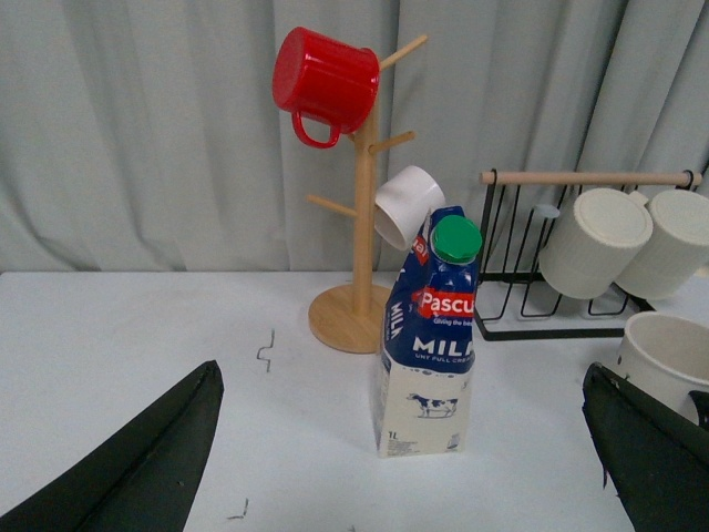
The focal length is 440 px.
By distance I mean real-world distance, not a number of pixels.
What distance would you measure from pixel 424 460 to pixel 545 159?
1.244ft

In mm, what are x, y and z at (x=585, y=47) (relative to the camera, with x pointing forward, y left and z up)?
(464, -245, 239)

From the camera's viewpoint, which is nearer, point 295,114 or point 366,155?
point 295,114

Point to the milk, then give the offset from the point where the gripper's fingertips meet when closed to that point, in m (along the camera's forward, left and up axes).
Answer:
[429,345], offset (0.183, -0.039, -0.025)

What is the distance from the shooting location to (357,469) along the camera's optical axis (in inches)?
14.33

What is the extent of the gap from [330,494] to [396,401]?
0.10 m

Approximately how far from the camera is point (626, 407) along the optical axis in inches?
3.32

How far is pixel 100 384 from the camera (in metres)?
0.44

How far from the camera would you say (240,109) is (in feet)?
1.59

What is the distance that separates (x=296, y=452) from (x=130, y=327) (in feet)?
0.90

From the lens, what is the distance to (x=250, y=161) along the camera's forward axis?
0.52 meters

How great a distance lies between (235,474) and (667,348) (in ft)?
1.35

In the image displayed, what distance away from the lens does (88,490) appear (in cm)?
6.3

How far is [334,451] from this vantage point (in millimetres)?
379

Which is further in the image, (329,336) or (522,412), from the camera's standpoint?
(329,336)

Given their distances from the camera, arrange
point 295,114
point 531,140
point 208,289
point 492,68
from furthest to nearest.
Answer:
point 208,289 → point 531,140 → point 492,68 → point 295,114

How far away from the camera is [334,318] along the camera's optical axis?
51.9 cm

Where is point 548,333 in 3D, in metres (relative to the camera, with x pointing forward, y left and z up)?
(0.511, -0.225, -0.070)
